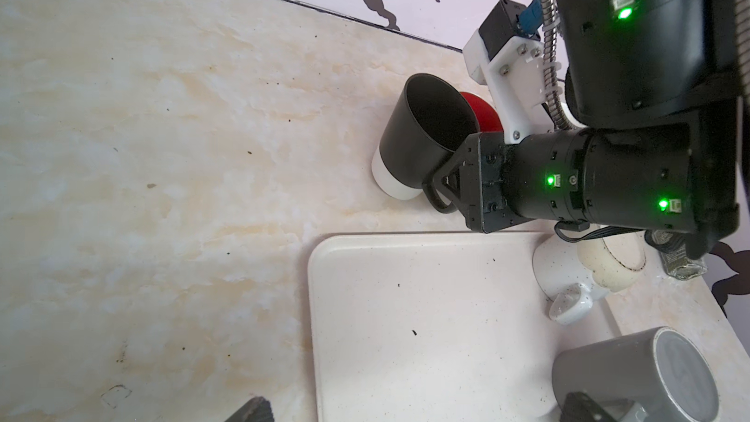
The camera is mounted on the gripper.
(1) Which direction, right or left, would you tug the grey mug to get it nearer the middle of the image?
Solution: left
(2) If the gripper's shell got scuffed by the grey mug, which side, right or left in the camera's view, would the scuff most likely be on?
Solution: right
